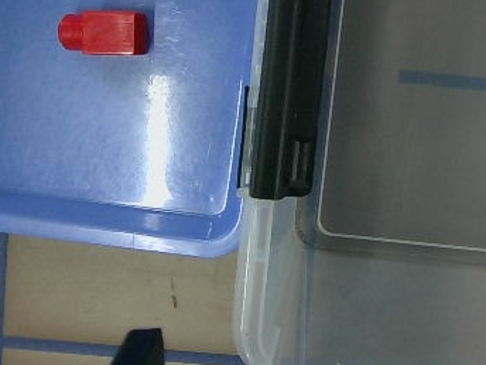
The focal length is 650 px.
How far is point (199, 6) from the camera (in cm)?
49.2
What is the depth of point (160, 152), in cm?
50.1
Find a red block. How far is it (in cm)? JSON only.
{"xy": [108, 33], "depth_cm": 46.3}
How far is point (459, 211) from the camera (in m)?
0.51
